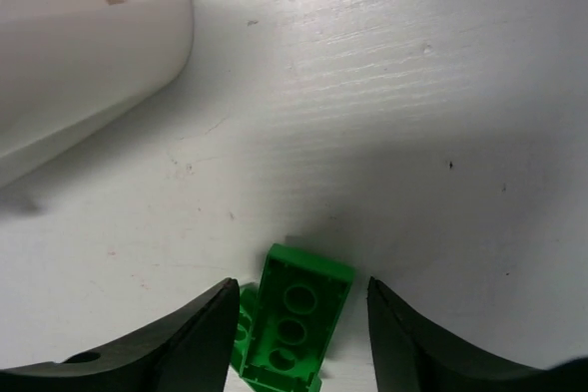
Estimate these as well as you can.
Operator: What's the depth of the dark green lego located at 290,318 in this frame? Use m. Digits only.
Robot: 0.148
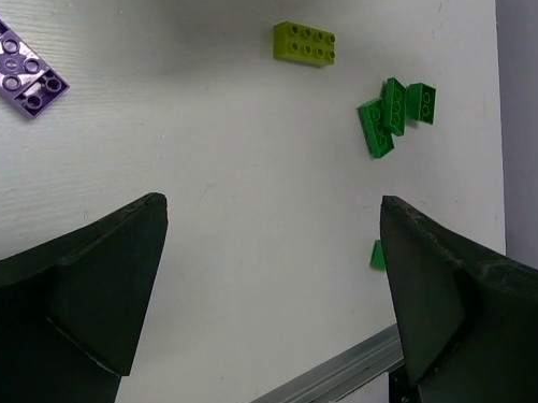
Operator: What's the depth of the larger yellow-green brick located at 300,44 in this frame? Use m. Digits only.
Robot: 0.401
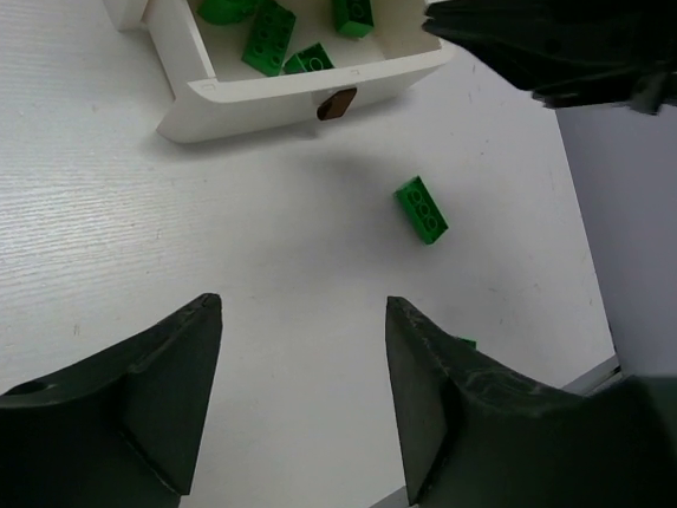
Operator: What's the depth of the dark green lego located at 352,6 in this frame? Use m. Digits only.
Robot: 0.424
